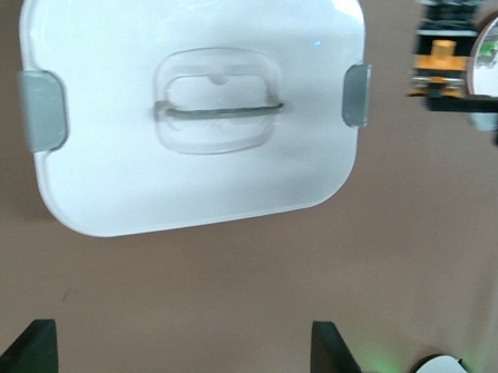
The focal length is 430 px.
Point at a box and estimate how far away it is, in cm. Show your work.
Pixel: (186, 21)
Edge pixels: (27, 96), (343, 96)
Size in pixels = 343 - 27 = 316 px
True size ~ 30.1 cm
Distance from the camera = focal length * true size / size in pixels = 430 * 30.1 / 316 = 41.0 cm
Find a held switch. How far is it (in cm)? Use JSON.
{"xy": [440, 56], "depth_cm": 28.1}
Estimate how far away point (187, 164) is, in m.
0.408
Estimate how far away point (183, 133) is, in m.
0.398
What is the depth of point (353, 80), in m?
0.441
